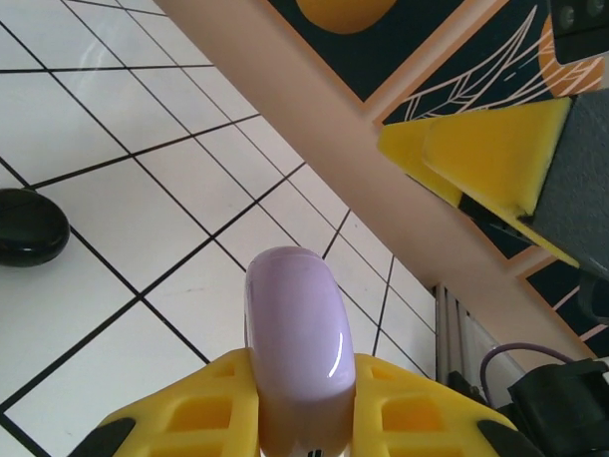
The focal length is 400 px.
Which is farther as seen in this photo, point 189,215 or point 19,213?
point 189,215

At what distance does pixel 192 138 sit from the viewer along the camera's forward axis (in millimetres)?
428

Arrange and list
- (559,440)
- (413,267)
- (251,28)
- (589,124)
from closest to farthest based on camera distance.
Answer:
(589,124), (559,440), (251,28), (413,267)

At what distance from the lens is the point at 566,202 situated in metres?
0.110

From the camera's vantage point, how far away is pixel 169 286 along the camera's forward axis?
284 mm

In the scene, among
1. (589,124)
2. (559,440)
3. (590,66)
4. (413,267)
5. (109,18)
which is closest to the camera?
(589,124)

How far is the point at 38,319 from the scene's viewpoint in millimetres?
209

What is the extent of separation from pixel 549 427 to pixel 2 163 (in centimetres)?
47.2

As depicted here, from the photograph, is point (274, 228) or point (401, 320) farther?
point (401, 320)

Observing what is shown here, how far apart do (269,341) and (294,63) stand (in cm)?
62.9

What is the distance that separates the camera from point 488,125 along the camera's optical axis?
0.117 meters

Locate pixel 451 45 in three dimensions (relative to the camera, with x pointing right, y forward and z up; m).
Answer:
(0.210, 0.564, 0.262)

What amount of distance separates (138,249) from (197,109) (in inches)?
9.81

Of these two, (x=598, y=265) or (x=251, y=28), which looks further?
(x=251, y=28)

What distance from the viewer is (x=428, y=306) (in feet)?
1.927

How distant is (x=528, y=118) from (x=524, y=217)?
0.090 ft

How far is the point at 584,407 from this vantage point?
332mm

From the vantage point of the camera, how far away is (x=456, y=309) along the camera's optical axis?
664mm

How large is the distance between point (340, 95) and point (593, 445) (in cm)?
52.9

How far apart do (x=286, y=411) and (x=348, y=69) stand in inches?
24.32

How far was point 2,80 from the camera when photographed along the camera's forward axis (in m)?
0.293

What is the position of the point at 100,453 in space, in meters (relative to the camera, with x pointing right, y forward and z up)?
(-0.029, 0.055, -0.032)

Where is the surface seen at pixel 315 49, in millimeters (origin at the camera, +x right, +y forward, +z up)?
(17, 617, 280)
